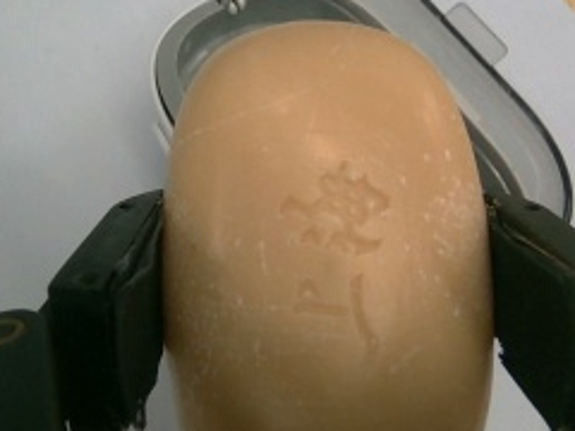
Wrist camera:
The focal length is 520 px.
Prompt: Length of the straight line joining the surface at (25, 173) and the surface at (276, 137)? Round it.
Response: about 6 in

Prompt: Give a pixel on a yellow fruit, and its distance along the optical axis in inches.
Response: no yellow fruit in this image

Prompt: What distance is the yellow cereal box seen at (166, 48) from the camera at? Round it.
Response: yellow cereal box not visible

Prompt: Give the 3D distance separating the surface at (303, 398) and the surface at (336, 13). Round it.
Response: about 5 in

